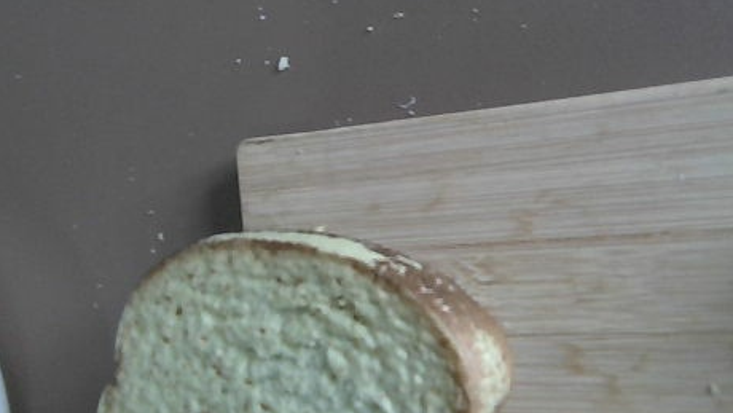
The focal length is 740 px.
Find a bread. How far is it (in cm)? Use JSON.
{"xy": [313, 380], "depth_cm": 15.0}
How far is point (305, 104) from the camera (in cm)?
25.0
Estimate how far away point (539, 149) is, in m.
0.207
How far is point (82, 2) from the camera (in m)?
0.284
